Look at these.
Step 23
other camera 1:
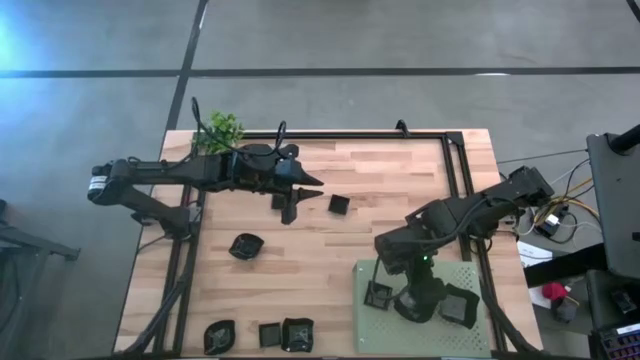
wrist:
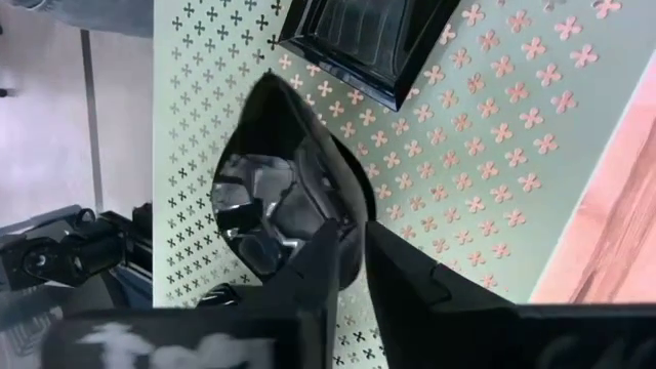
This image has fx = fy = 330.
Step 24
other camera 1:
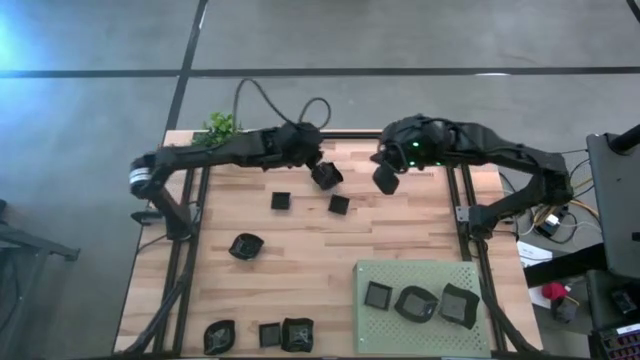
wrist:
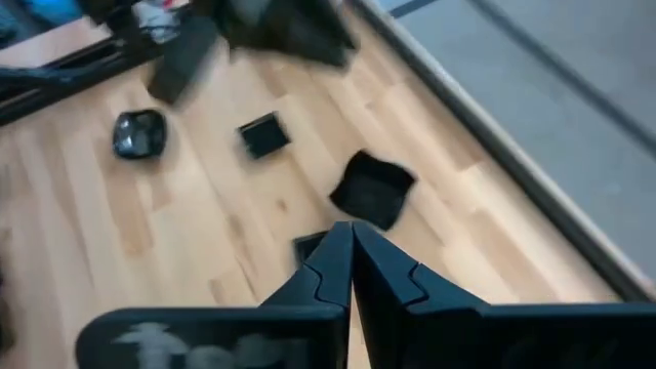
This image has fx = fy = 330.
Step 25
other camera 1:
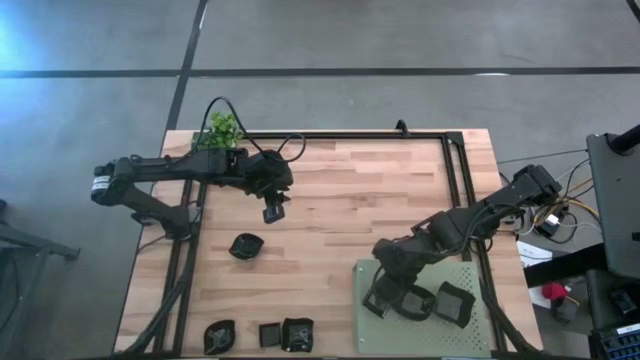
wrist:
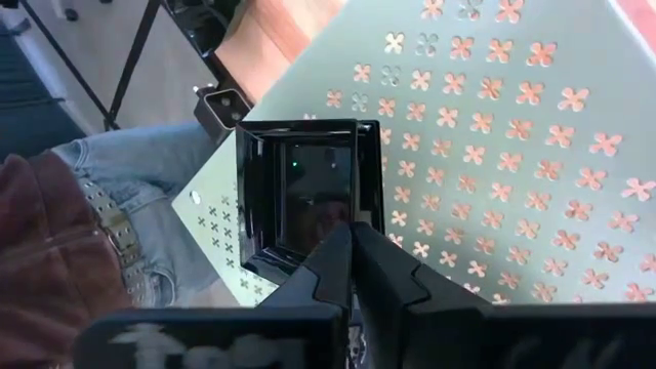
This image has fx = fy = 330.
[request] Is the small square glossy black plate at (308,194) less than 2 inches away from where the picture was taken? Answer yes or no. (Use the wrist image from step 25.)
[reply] no
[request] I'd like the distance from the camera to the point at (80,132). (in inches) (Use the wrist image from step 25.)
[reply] It's roughly 86.7 inches from the lens.
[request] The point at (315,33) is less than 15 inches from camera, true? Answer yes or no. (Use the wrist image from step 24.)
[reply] yes
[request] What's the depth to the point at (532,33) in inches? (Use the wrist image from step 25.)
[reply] Approximately 3.8 inches.
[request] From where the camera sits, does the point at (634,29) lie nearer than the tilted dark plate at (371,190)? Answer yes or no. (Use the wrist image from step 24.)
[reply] no
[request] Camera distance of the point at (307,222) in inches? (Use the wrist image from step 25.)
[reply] It's 5.7 inches away.
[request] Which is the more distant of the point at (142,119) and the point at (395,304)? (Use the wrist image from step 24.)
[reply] The point at (142,119) is more distant.
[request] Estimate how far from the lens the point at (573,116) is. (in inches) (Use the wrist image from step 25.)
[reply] Approximately 3.8 inches.
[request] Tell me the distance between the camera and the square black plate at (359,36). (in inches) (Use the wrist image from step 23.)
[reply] Around 5.4 inches.
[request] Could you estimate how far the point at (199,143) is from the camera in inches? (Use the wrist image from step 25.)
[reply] 25.2 inches, roughly.
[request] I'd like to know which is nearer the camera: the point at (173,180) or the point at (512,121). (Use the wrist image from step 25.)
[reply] The point at (512,121) is closer to the camera.
